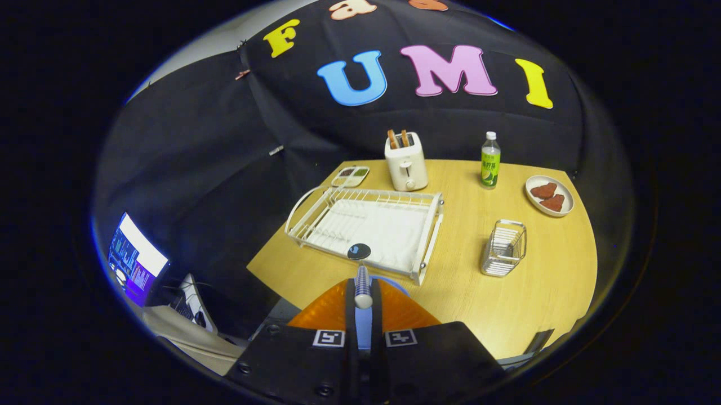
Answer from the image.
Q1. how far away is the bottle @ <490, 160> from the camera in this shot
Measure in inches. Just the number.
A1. 17.2

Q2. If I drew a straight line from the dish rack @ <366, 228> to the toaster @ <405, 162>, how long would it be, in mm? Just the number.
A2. 254

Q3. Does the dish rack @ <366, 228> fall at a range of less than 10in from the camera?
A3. No

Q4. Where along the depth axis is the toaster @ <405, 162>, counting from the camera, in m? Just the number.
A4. 0.530

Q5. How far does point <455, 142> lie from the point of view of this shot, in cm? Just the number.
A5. 68.2

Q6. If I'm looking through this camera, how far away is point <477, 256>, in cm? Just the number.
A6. 35.8

